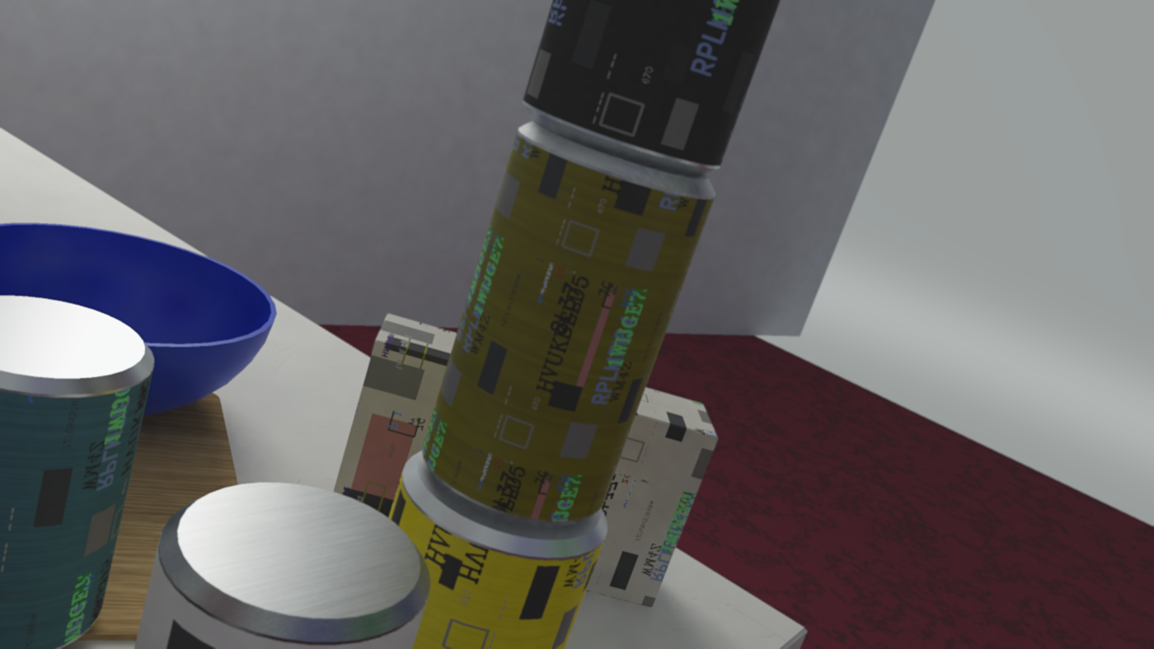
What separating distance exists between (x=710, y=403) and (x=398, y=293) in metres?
1.229

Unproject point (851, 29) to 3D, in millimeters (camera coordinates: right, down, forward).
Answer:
(1217, -1308, 4540)

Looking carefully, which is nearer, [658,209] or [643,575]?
[658,209]

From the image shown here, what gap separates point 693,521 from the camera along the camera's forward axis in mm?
2821

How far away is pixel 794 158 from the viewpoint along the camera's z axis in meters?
4.663

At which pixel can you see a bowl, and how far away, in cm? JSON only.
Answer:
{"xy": [147, 301], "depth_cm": 61.6}

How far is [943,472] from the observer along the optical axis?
12.954 ft

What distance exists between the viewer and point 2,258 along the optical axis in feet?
1.858

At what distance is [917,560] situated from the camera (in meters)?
3.060

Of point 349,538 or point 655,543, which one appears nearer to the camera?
point 349,538

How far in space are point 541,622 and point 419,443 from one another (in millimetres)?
174

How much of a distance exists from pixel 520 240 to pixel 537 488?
0.079 m

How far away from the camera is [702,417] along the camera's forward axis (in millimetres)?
520

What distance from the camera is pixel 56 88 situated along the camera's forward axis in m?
2.525

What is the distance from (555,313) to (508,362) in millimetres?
22

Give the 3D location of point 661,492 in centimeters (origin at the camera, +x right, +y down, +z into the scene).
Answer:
(4.2, 8.3, 50.7)

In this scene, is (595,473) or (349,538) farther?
(595,473)

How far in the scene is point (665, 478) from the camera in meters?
0.505
